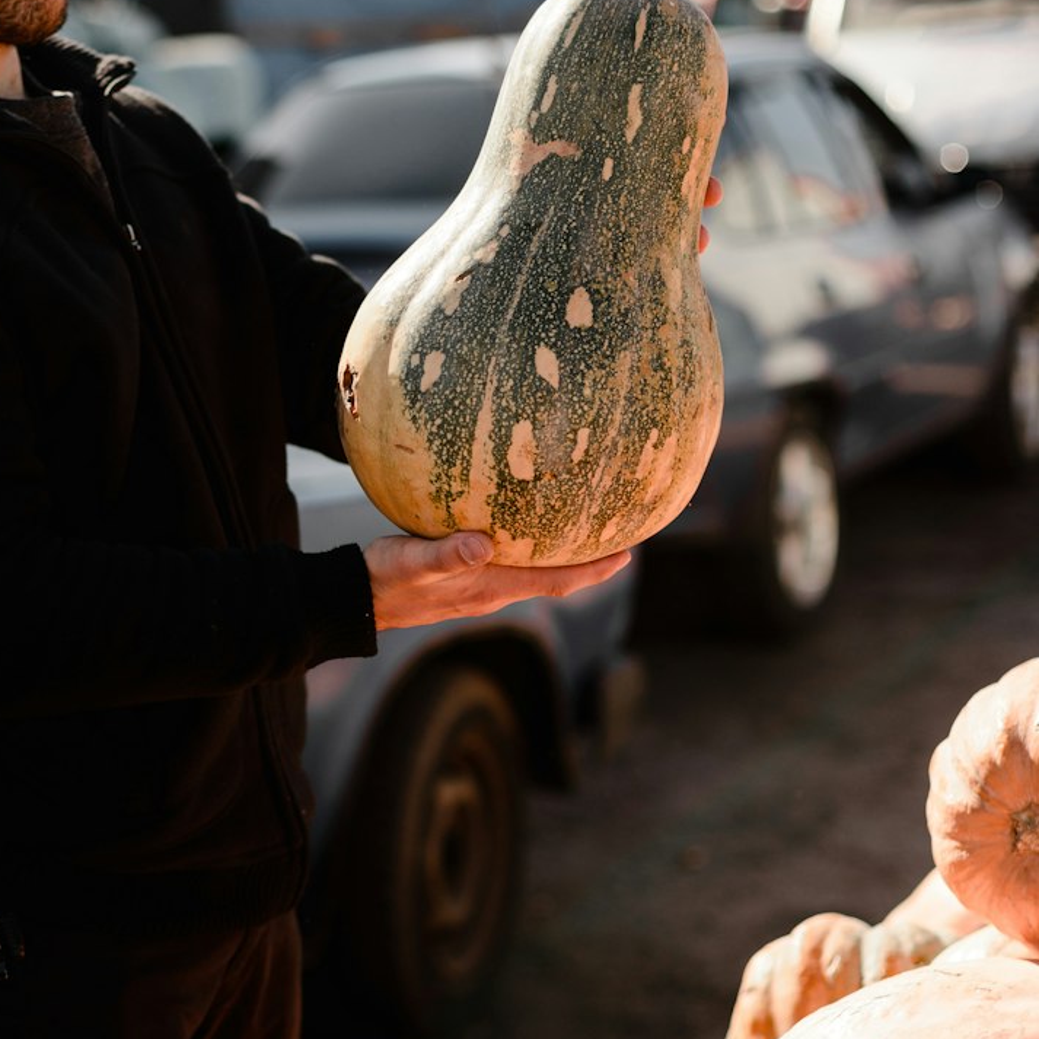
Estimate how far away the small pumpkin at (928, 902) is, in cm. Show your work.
Edges: (920, 881), (972, 932)
Real span ≈ 9.6 cm
Span in pixels = sqrt((972 - 920)^2 + (932 - 881)^2) = 73 px
Focal length ≈ 2040 px
Depth = focal length * real span / span in pixels = 2040 * 9.6 / 73 = 268.3 cm
